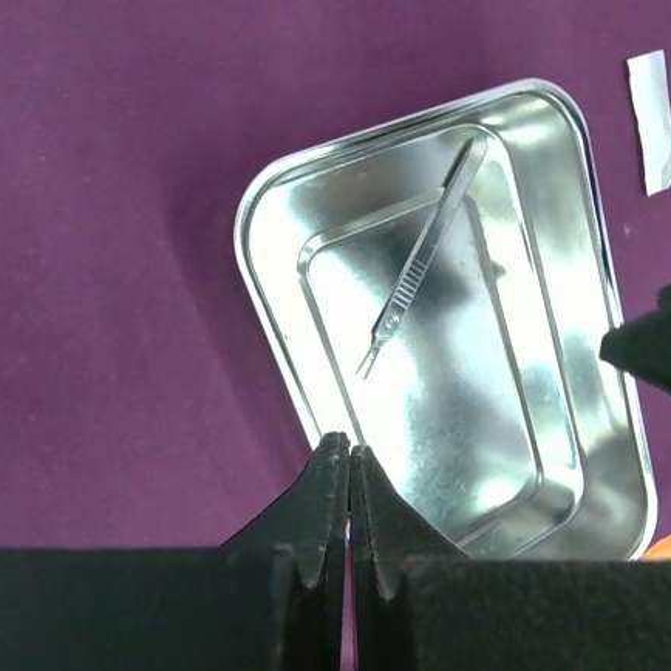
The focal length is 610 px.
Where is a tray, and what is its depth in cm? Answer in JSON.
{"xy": [490, 410], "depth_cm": 30.9}
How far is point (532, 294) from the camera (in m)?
0.307
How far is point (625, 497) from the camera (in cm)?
31.9
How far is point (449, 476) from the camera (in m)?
0.304
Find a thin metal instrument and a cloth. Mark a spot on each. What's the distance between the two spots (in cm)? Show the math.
Thin metal instrument: pixel (467, 166), depth ≈ 27.9 cm
Cloth: pixel (65, 382), depth ≈ 22.5 cm
Offset in the image plane ≈ 18.9 cm
Depth offset = 27.9 − 22.5 = 5.4 cm
Distance = √(offset in the image plane² + depth offset²) = √(18.9² + 5.4²) = 19.7 cm
